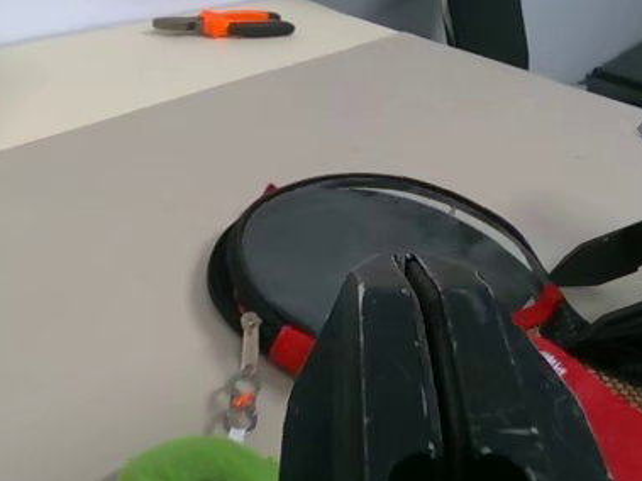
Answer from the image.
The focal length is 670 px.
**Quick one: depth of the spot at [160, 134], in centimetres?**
Estimated at 51.1 cm.

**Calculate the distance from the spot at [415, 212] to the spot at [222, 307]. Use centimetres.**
I'd say 14.4 cm.

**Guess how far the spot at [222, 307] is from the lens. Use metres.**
0.338 m.

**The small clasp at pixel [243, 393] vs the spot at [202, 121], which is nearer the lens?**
the small clasp at pixel [243, 393]

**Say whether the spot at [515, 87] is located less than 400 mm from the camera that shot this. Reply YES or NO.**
NO.

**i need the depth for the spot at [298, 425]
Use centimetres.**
7.0 cm or so.

